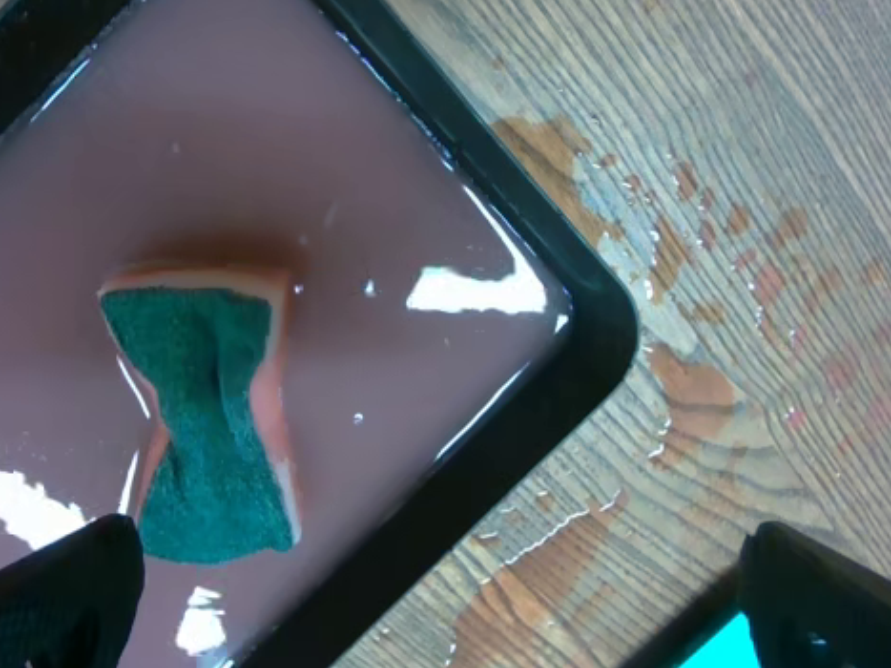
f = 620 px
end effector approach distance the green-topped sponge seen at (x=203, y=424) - 0.08 metres.
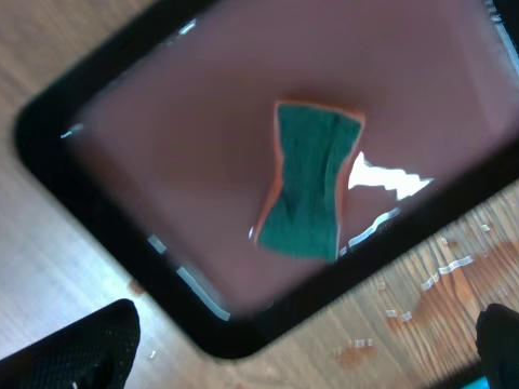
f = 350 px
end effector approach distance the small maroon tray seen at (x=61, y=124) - 0.13 metres.
